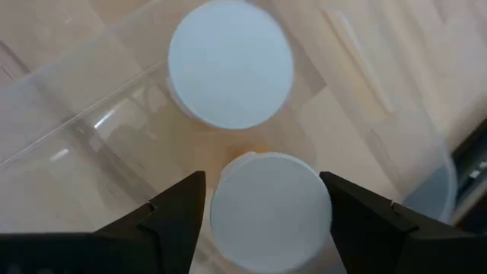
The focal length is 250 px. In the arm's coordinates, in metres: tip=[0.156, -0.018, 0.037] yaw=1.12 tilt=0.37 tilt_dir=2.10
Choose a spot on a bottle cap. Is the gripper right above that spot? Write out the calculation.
Bottle cap: pixel (270, 209)
Spot straight below the gripper: (265, 179)
Offset right in the picture ≈ -0.006 m (measured parallel to the ground, though from here the point appears right of the landing spot)
Offset up in the picture ≈ -0.005 m
Picture right, in the arm's axes = (cos(yaw), sin(yaw)) = (cos(1.12), sin(1.12)) = (0.436, 0.900)
Picture up, in the arm's axes = (-sin(yaw), cos(yaw)) = (-0.900, 0.436)
Move = offset right * picture right + offset up * picture up = -0.006 * (0.436, 0.900) + (-0.005) * (-0.900, 0.436) = (0.002, -0.008) m
Goal = tip + move = (0.156, -0.018) + (0.002, -0.008) = (0.158, -0.026) m
Length of the move = sqrt(0.002^2 + (-0.008)^2) = 0.008 m
Lined up (within 0.02 m)? 0.008 < 0.02, so yes
